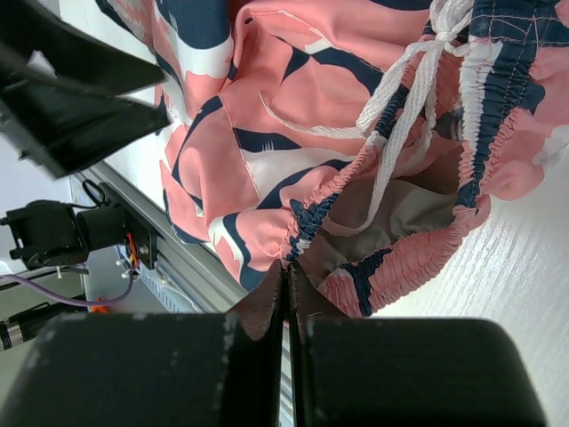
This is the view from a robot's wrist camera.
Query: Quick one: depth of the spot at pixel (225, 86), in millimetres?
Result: Approx. 259 mm.
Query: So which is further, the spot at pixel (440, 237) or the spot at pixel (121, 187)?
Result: The spot at pixel (121, 187).
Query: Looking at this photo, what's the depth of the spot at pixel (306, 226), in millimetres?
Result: Approx. 152 mm.
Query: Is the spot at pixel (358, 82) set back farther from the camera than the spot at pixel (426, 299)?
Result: No.
